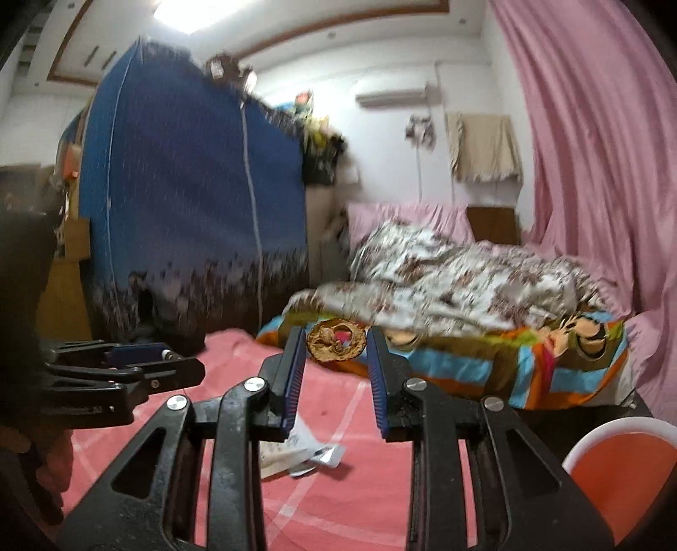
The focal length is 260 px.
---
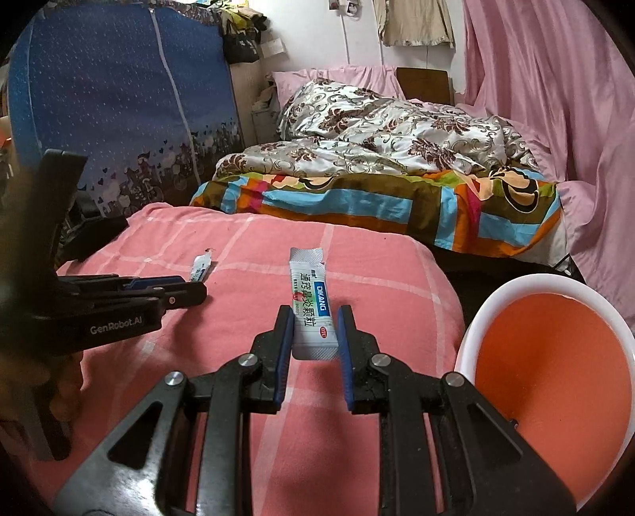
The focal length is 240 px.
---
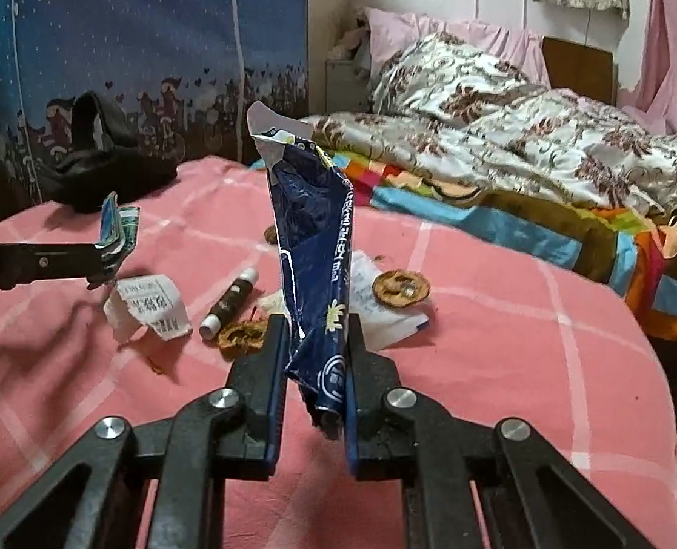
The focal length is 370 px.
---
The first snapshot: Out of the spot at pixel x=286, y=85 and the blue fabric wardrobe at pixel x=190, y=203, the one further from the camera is the spot at pixel x=286, y=85.
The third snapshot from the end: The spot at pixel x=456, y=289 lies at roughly 2.8 feet from the camera.
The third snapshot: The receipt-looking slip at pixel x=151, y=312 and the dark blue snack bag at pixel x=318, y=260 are 0.3 feet apart.
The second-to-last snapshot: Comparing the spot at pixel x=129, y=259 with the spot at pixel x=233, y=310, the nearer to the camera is the spot at pixel x=233, y=310.
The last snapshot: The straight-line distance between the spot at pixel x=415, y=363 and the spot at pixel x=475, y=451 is 0.3 feet.
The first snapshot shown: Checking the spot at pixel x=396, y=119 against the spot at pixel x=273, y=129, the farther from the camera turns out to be the spot at pixel x=396, y=119.
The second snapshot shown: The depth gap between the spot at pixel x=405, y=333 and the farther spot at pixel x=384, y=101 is 2.9 feet.
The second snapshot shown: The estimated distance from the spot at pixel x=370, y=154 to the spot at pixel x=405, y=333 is 2.2 feet.
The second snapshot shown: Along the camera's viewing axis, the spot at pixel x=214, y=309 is 0.6 feet out.
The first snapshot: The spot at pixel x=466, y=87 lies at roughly 6.8 feet from the camera.
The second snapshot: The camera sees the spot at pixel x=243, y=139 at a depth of 6.0 feet.
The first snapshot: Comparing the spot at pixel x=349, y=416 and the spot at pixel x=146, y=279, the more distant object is the spot at pixel x=146, y=279.
